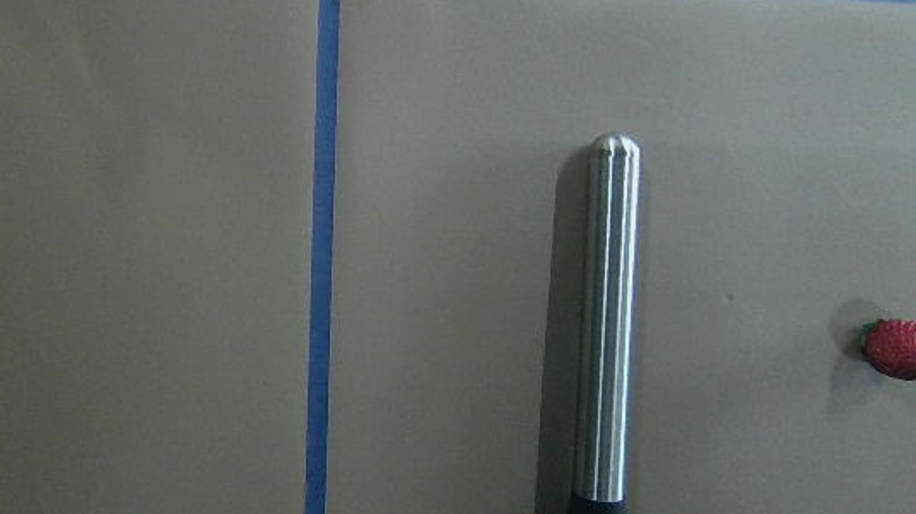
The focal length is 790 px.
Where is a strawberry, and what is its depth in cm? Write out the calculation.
Position in the image: (887, 337)
Endpoints: (888, 320), (888, 374)
Span in pixels = 374 − 320 = 54 px
True span ≈ 2.7 cm
Distance = focal length × true span ÷ span in pixels = 790 × 2.7 ÷ 54 = 39.5 cm
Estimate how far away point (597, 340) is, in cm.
37.8
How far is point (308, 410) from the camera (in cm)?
37.6
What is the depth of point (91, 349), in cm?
36.3
